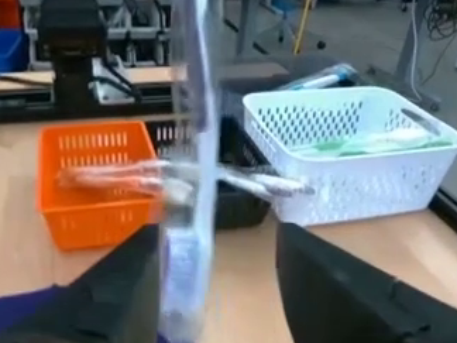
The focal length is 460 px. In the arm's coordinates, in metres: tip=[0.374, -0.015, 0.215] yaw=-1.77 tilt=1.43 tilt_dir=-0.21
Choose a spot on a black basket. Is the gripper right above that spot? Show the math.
Black basket: pixel (241, 209)
Where the gripper would land: below the image
Gap right in the image: about 0.057 m
Gap up in the image: about 0.264 m
Image right, in the arm's axes = (cos(yaw), sin(yaw)) = (cos(-1.77), sin(-1.77)) = (-0.198, -0.980)
Image up, in the arm's axes = (-sin(yaw), cos(yaw)) = (0.980, -0.198)
Move = gap right * image right + gap up * image up = 0.057 * (-0.198, -0.980) + 0.264 * (0.980, -0.198) = (0.247, -0.108) m
New position = tip + move = (0.374, -0.015) + (0.247, -0.108) = (0.621, -0.123) m
Distance to move = sqrt(0.247^2 + (-0.108)^2) = 0.270 m
Lined up (within 0.02 m)? 0.270 >= 0.02, so no
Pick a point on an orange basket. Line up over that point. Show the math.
Orange basket: pixel (93, 216)
Where the gripper would land: below the image
Gap right in the image: about -0.074 m
Gap up in the image: about 0.231 m
Image right, in the arm's axes = (cos(yaw), sin(yaw)) = (cos(-1.77), sin(-1.77)) = (-0.198, -0.980)
Image up, in the arm's axes = (-sin(yaw), cos(yaw)) = (0.980, -0.198)
Move = gap right * image right + gap up * image up = -0.074 * (-0.198, -0.980) + 0.231 * (0.980, -0.198) = (0.241, 0.027) m
New position = tip + move = (0.374, -0.015) + (0.241, 0.027) = (0.615, 0.012) m
Distance to move = sqrt(0.241^2 + 0.027^2) = 0.243 m
Already lined up (within 0.02 m)? 0.243 >= 0.02, so no
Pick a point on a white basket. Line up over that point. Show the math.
White basket: pixel (375, 184)
Where the gripper would land: below the image
Gap right in the image: about 0.186 m
Gap up in the image: about 0.285 m
Image right, in the arm's axes = (cos(yaw), sin(yaw)) = (cos(-1.77), sin(-1.77)) = (-0.198, -0.980)
Image up, in the arm's axes = (-sin(yaw), cos(yaw)) = (0.980, -0.198)
Move = gap right * image right + gap up * image up = 0.186 * (-0.198, -0.980) + 0.285 * (0.980, -0.198) = (0.242, -0.239) m
New position = tip + move = (0.374, -0.015) + (0.242, -0.239) = (0.616, -0.254) m
Distance to move = sqrt(0.242^2 + (-0.239)^2) = 0.340 m
Already lined up (within 0.02 m)? 0.340 >= 0.02, so no
